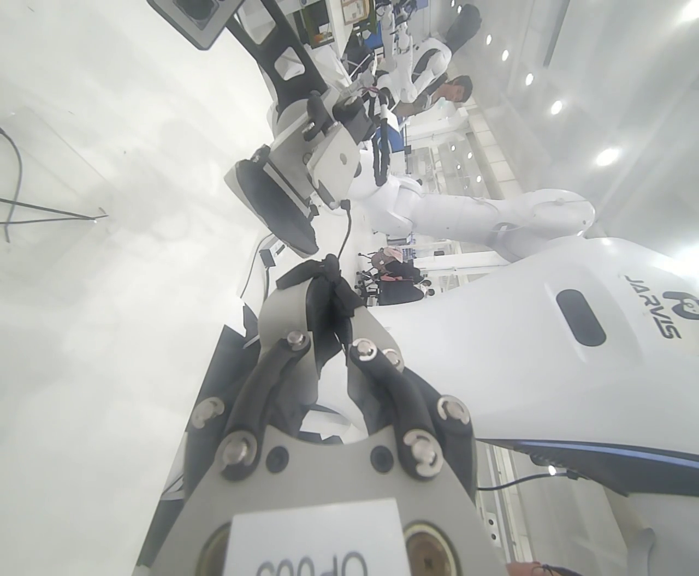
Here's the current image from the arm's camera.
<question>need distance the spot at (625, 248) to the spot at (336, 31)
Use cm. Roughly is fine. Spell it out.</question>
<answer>one hundred ninety-four centimetres</answer>
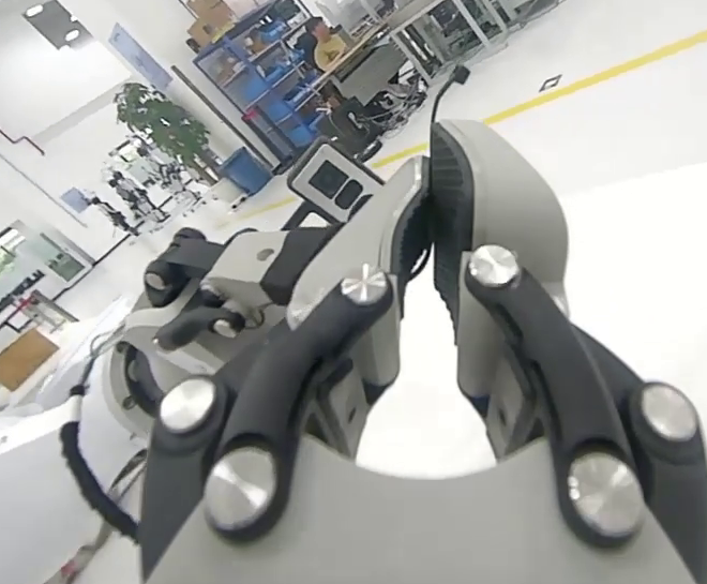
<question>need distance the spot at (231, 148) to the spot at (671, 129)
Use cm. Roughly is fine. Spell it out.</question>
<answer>four hundred fifty-five centimetres</answer>
